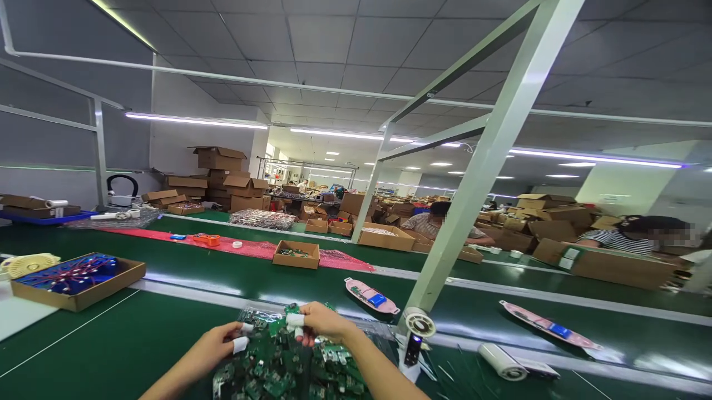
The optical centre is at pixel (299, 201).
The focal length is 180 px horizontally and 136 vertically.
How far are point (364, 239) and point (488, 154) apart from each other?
3.343 ft

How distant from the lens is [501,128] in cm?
35.1

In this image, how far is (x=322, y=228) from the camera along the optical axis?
55.92 inches

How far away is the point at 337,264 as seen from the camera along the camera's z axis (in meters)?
0.88

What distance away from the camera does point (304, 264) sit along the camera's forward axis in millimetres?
807

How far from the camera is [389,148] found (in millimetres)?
1014

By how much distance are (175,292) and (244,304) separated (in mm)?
242

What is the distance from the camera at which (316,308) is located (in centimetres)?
35.7

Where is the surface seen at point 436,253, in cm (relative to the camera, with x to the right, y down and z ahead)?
(34.8, 17.6, 44.3)

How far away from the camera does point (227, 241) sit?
1.01 meters

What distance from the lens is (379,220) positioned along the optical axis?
3.82 m

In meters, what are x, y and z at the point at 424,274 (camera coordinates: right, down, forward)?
(0.340, 0.262, 0.473)

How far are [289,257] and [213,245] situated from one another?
0.42 m

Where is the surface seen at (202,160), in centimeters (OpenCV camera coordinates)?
(-171.2, -95.7, 310.4)

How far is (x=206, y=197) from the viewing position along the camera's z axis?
322.7 cm

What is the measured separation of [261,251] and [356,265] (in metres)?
0.50
